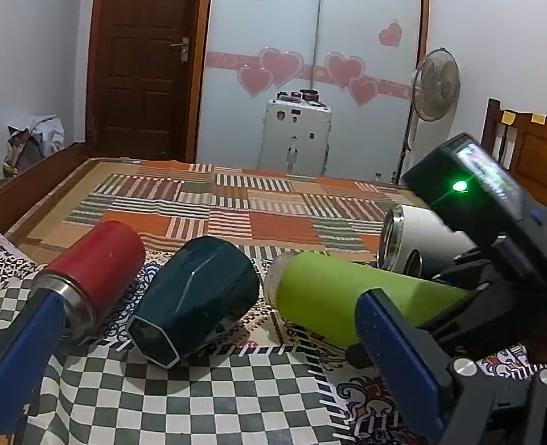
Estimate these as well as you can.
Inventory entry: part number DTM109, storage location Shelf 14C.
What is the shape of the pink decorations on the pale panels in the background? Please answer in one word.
Heart

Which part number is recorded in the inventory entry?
Part number DTM109

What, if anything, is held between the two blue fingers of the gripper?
The gripper's fingers are apart, and nothing is held between them.

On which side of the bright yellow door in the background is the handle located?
The door is dark brown rather than bright yellow, and its handle is on the right side.

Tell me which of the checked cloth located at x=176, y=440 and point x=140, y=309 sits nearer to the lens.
the checked cloth located at x=176, y=440

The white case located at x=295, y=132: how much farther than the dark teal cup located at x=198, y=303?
1627 mm

